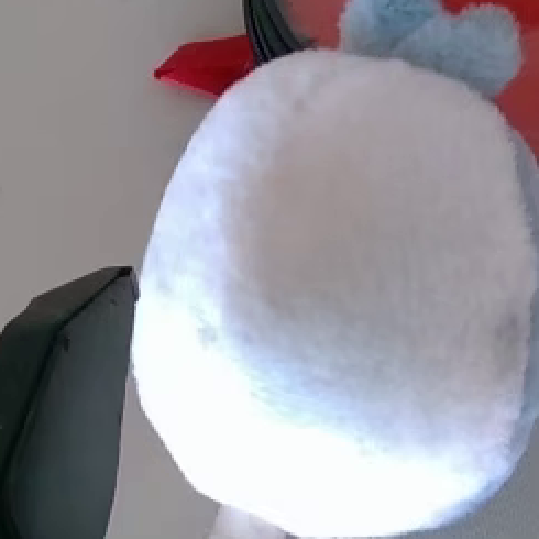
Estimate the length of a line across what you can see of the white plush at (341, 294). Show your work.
Physical size ≈ 7.9 cm
Edge pixels: (302, 52), (380, 536)
Apparent size = √((380 - 302)² + (536 - 52)²) = 490 px
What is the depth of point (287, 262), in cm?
12.8
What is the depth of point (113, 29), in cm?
26.8
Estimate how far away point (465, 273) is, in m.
0.13
